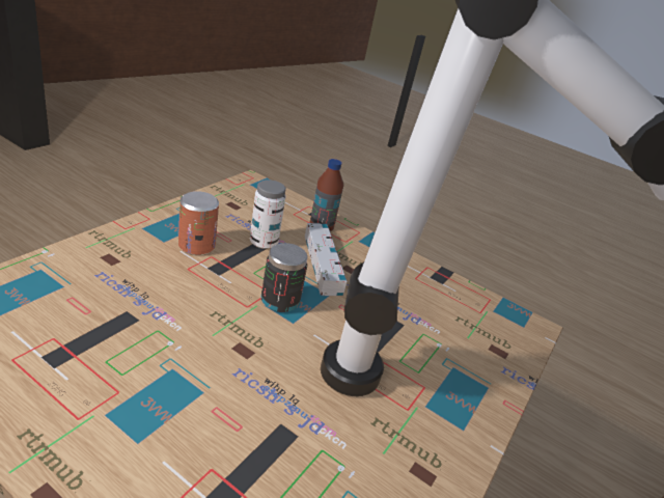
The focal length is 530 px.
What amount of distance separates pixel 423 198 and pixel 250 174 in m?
0.82

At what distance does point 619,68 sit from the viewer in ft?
1.83

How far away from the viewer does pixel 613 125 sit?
0.57 m

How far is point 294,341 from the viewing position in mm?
906

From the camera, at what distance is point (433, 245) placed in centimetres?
293.3

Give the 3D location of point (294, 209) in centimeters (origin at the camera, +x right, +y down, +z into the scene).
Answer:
(-9.3, -9.8, 129.1)

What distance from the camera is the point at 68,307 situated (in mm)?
871

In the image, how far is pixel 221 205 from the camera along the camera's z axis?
123.7 centimetres

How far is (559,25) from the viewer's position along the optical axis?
1.763 ft

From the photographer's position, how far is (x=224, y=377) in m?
0.81

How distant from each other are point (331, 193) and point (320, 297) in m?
0.27

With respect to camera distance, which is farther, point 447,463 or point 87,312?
point 87,312

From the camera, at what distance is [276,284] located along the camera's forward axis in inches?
36.38

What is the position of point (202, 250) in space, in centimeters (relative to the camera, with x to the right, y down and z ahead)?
(-25.8, 0.3, 105.2)

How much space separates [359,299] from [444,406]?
26.0cm

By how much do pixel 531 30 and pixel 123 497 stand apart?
2.286 ft

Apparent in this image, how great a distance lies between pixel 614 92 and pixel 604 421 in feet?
6.14

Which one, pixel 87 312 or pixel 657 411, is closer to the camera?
pixel 87 312

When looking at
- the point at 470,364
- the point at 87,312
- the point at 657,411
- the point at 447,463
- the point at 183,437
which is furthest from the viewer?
the point at 657,411

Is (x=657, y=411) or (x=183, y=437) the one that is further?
(x=657, y=411)

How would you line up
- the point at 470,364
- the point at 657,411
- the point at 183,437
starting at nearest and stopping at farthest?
the point at 183,437, the point at 470,364, the point at 657,411

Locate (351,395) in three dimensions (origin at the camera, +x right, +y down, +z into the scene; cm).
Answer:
(3.0, 23.0, 82.3)

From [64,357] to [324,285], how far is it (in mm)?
456
